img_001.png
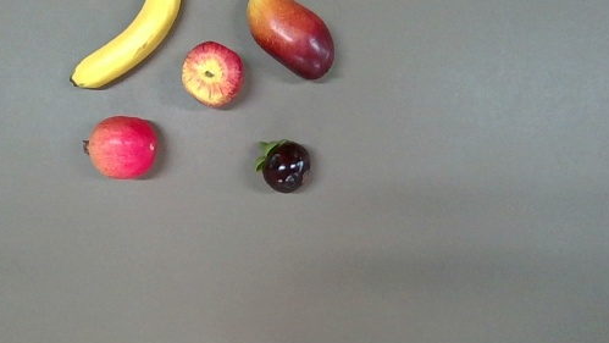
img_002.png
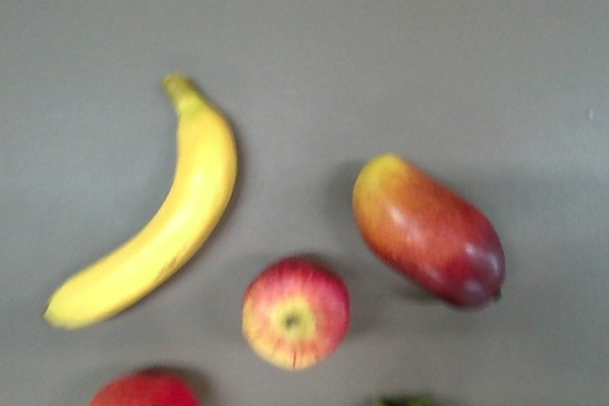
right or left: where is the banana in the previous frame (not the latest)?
left
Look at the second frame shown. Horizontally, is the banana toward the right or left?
left
